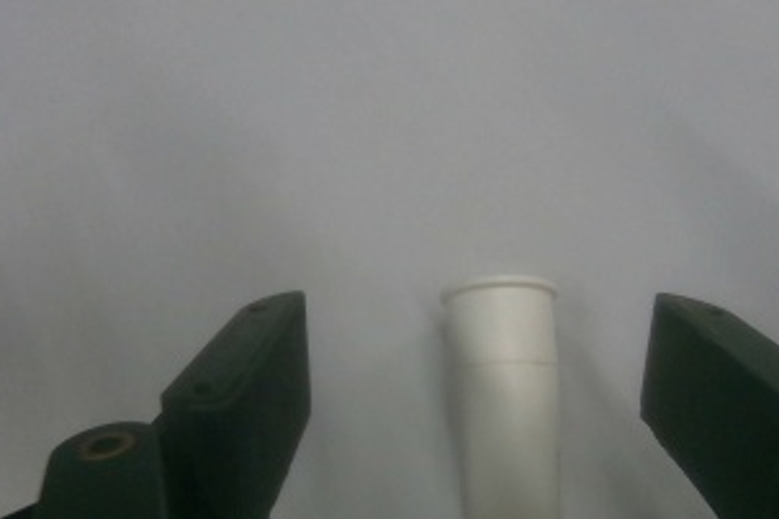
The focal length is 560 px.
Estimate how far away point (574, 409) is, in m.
0.13
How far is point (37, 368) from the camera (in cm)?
15.3
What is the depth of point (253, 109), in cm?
17.0
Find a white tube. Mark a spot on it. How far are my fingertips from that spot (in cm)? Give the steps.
Where the fingertips would meet: pixel (469, 333), depth ≈ 11.2 cm
White tube: pixel (507, 407), depth ≈ 11.2 cm
Forward = object depth - fingertip depth = 11.2 - 11.2 = 0.0 cm
Right of the fingertips ≈ 0.8 cm
Down from the fingertips ≈ 1.5 cm
Straight-line distance = √(forward² + right² + down²) = √(0.0² + 0.8² + 1.5²) = 1.7 cm
